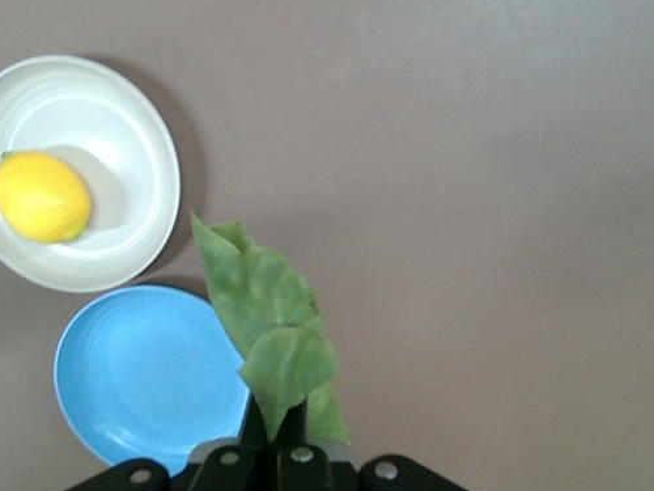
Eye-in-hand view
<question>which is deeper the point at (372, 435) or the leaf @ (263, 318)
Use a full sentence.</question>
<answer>Comparing the leaf @ (263, 318) and the point at (372, 435), the more distant object is the point at (372, 435).</answer>
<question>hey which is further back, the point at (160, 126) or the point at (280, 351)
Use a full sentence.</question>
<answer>Of the point at (160, 126) and the point at (280, 351), the more distant from the viewpoint is the point at (160, 126).</answer>
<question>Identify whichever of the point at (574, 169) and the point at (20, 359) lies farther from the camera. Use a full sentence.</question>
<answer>Between the point at (574, 169) and the point at (20, 359), the more distant from the lens is the point at (20, 359).</answer>
